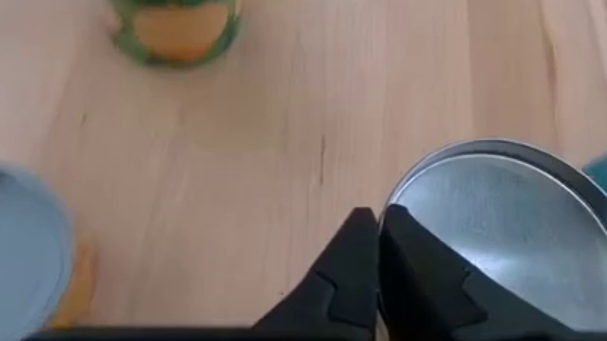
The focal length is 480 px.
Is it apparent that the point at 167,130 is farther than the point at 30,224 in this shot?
Yes

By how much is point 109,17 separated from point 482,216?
0.180 m

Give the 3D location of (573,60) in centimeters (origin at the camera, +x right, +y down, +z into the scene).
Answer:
(15.4, -6.3, 26.4)

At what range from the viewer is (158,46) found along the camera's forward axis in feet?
0.679

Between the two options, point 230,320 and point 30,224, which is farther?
point 230,320

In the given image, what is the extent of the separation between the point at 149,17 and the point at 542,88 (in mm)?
199

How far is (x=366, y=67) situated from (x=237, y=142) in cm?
7.6

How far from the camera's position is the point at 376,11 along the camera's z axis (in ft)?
0.839

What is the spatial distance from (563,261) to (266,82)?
0.150 metres

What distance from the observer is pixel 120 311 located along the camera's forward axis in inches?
7.08

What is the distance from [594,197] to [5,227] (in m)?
0.177

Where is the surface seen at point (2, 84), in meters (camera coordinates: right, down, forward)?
(-0.126, -0.036, 0.208)

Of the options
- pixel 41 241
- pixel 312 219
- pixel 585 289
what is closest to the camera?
pixel 585 289

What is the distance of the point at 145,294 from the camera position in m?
0.184

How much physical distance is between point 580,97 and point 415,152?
0.108 metres

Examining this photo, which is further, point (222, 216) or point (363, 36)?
point (363, 36)

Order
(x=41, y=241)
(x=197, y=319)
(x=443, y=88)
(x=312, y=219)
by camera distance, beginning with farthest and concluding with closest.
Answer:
1. (x=443, y=88)
2. (x=312, y=219)
3. (x=197, y=319)
4. (x=41, y=241)

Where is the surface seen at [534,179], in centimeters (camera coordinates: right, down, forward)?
(6.2, 0.2, 12.5)

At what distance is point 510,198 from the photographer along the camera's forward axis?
123mm

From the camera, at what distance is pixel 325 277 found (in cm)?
7.2

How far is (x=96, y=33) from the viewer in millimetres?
225

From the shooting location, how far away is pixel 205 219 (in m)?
0.198

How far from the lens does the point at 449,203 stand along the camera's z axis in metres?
0.120
